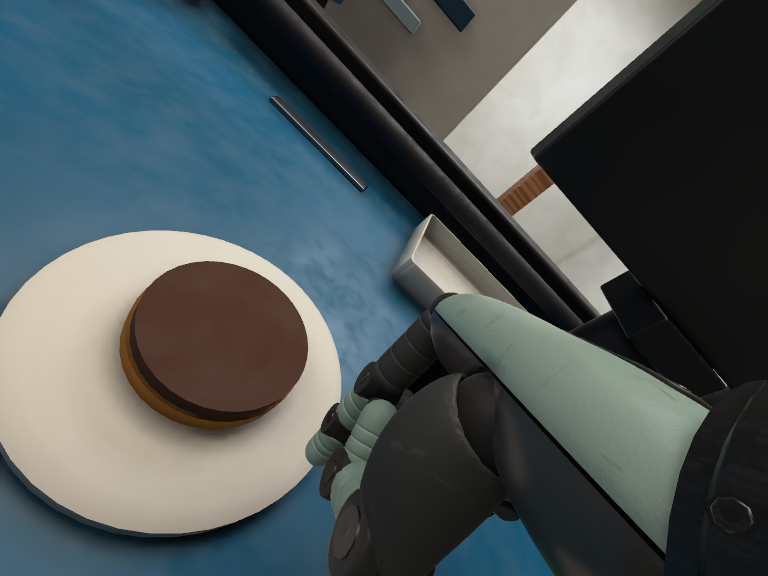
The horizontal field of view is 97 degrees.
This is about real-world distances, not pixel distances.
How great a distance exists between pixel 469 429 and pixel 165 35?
0.592m

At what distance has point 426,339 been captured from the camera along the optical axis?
0.422 feet

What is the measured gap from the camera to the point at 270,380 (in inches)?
8.49

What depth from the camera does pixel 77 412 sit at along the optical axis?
165 mm

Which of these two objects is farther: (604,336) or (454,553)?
(454,553)

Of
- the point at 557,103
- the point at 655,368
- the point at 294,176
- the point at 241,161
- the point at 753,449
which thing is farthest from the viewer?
the point at 557,103

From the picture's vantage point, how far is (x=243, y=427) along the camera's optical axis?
21.2 cm

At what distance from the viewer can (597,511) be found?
4.5 centimetres

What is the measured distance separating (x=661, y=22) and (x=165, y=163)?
4243 mm

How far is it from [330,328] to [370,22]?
166.6 centimetres

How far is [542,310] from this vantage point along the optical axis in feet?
2.373

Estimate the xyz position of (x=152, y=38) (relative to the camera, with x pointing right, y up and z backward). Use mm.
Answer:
(-283, 305, -414)

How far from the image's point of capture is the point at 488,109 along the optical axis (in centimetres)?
353.9

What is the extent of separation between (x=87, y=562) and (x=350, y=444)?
143mm

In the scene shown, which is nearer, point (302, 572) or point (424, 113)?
point (302, 572)

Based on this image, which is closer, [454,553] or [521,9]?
[454,553]

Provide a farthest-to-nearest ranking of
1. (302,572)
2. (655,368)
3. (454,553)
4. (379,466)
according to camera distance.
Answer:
1. (454,553)
2. (302,572)
3. (655,368)
4. (379,466)

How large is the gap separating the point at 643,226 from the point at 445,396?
152mm

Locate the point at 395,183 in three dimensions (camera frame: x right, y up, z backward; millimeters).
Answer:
(23, 207, -670)

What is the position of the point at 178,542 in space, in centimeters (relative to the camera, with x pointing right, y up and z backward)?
(-10.7, -13.3, -17.6)

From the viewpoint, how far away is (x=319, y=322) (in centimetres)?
30.7

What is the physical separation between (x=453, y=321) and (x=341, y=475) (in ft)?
0.205

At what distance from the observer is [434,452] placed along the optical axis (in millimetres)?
71
